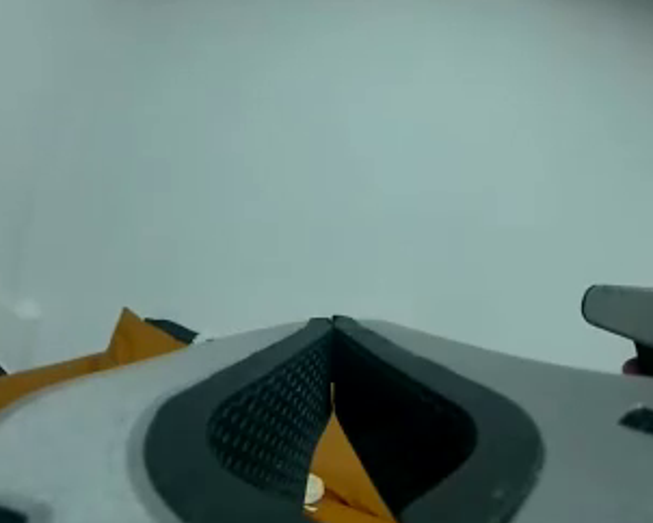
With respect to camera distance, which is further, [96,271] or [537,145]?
[96,271]

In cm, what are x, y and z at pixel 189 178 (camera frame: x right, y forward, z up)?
(-50.3, 111.2, 28.5)

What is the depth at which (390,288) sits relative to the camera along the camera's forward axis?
105.0 centimetres

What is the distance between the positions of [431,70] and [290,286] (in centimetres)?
91.7

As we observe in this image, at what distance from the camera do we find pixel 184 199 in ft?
3.653

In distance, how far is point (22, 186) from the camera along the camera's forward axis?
1051 millimetres

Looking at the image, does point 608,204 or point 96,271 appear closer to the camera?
point 608,204

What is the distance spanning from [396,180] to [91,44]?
5.129 feet

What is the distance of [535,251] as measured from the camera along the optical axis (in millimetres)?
996

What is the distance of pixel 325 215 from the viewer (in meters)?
1.069

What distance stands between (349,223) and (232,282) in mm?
432

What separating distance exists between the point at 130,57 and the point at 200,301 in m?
1.130

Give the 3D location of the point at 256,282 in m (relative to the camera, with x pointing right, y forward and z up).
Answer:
(-0.228, 1.089, -0.072)

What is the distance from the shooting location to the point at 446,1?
1.004m

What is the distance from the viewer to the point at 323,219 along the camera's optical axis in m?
1.070

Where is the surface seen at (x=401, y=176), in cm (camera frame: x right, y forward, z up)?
(24.9, 104.3, 27.3)

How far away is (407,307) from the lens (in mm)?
1044

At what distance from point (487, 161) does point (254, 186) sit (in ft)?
2.649

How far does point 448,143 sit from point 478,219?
10.78 inches

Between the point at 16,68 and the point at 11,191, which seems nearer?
the point at 16,68

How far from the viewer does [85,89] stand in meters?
1.155
